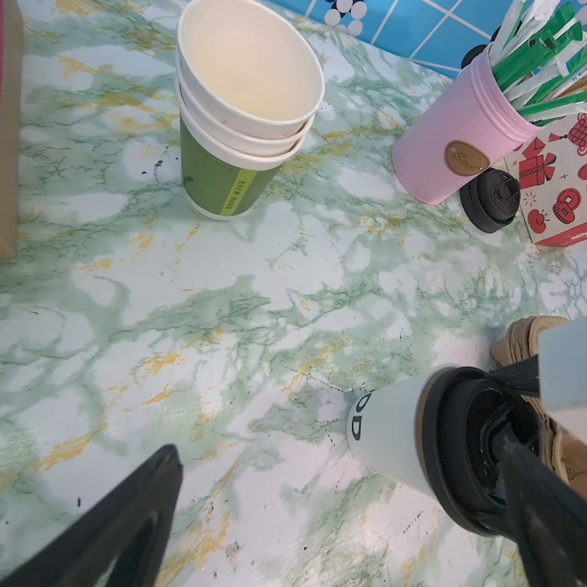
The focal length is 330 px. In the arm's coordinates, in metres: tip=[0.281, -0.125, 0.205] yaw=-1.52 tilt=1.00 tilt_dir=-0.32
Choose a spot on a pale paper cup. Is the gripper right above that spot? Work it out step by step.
Pale paper cup: at (389, 431)
Spot straight below the gripper: (208, 446)
Gap right in the picture ≈ 0.109 m
Gap up in the picture ≈ 0.008 m
Picture right, in the arm's axes = (cos(yaw), sin(yaw)) = (cos(-1.52), sin(-1.52)) = (0.051, -0.999)
Picture up, in the arm's axes = (-sin(yaw), cos(yaw)) = (0.999, 0.051)
Move = gap right * picture right + gap up * picture up = 0.109 * (0.051, -0.999) + 0.008 * (0.999, 0.051) = (0.014, -0.108) m
New position = tip + move = (0.281, -0.125) + (0.014, -0.108) = (0.295, -0.233) m
Length of the move = sqrt(0.014^2 + (-0.108)^2) = 0.109 m
Lined up (within 0.02 m)? 0.109 >= 0.02, so no
